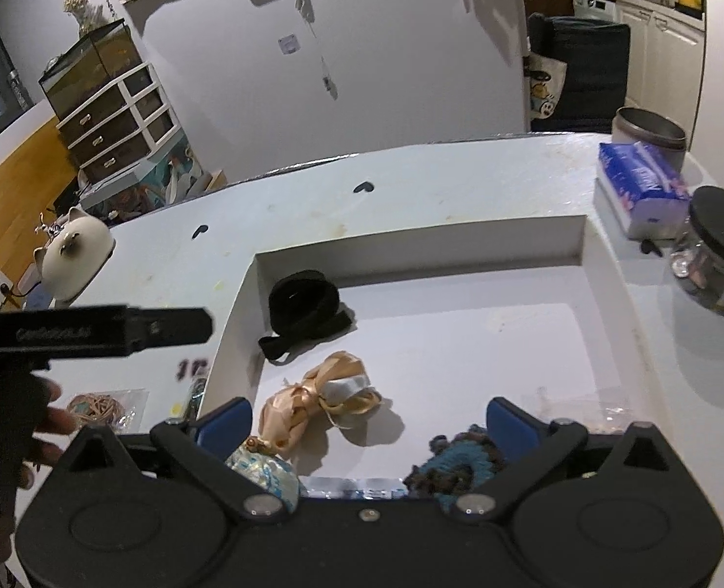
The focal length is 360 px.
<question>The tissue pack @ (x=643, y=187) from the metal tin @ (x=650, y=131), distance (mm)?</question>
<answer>about 157 millimeters</answer>
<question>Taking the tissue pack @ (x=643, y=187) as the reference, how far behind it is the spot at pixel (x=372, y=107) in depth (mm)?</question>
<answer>about 768 millimeters</answer>
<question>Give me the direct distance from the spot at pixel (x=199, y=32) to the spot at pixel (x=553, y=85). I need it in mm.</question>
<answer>about 1136 millimeters</answer>
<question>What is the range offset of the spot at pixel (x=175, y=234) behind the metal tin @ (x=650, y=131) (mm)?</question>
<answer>about 214 millimeters</answer>
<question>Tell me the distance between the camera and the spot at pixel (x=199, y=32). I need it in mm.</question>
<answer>about 835 millimeters</answer>
